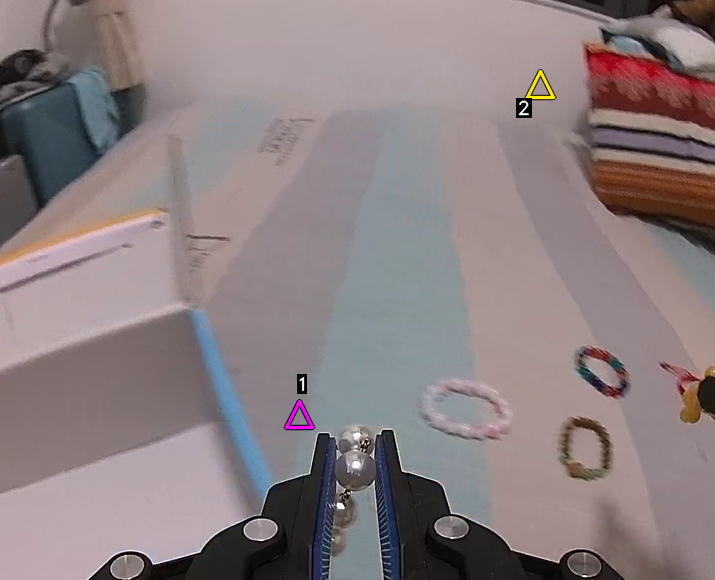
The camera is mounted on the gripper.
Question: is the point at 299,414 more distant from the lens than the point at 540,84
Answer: no

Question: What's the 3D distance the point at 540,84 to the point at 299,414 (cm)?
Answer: 116.1 cm

